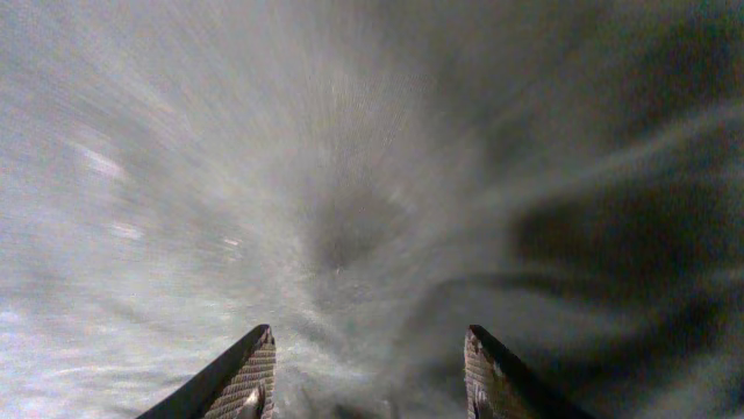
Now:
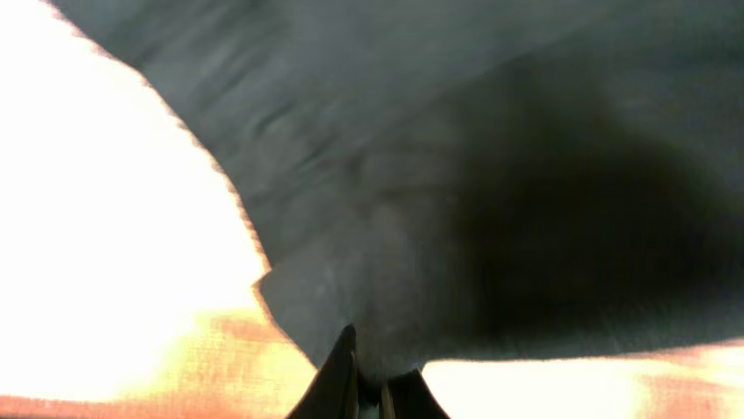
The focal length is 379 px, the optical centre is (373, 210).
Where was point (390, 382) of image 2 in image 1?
on the gripper
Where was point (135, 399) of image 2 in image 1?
out of view
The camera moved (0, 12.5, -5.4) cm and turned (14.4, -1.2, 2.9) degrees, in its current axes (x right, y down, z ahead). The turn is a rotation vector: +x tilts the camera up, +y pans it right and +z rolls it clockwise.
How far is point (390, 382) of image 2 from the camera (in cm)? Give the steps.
In image 1: it moves with the camera, so can't triangulate
Estimated depth ≈ 6.5 cm
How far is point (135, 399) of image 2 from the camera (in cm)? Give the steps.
In image 1: out of view, so can't triangulate
Estimated depth ≈ 22.2 cm
